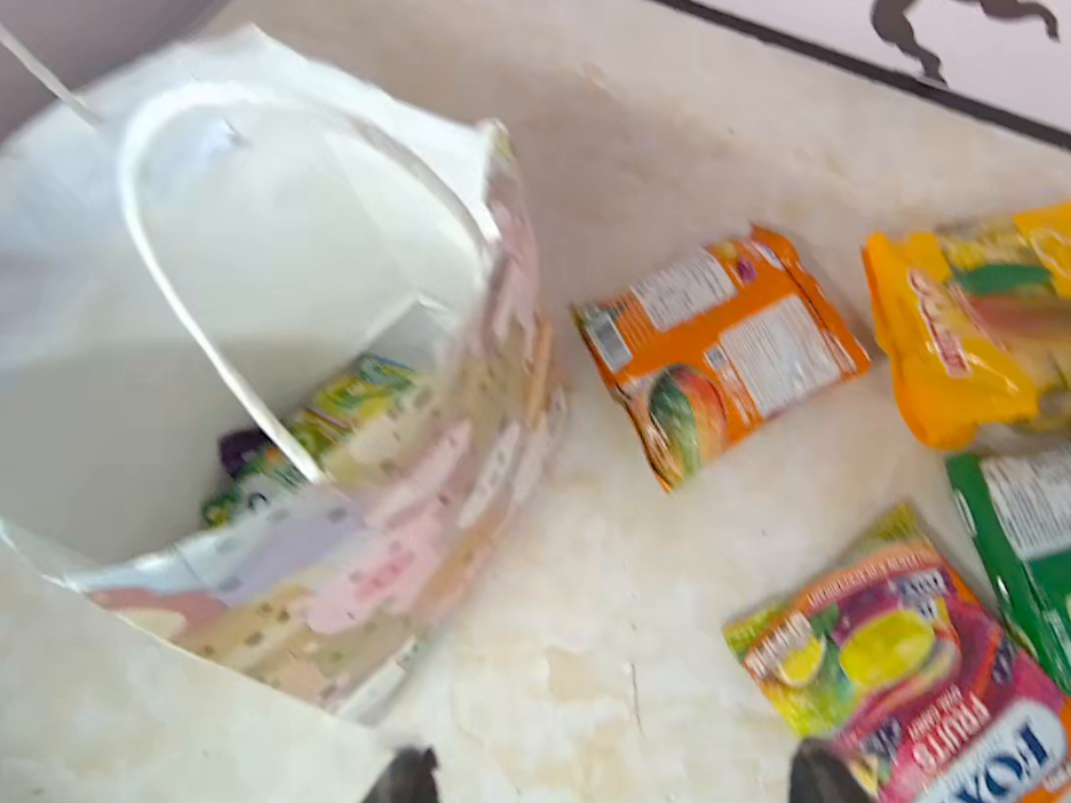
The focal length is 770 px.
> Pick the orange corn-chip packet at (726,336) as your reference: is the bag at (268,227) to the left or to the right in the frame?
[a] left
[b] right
[a]
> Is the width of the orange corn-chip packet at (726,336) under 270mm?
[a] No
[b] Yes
[b]
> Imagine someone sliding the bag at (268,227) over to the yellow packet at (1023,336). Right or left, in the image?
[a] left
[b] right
[b]
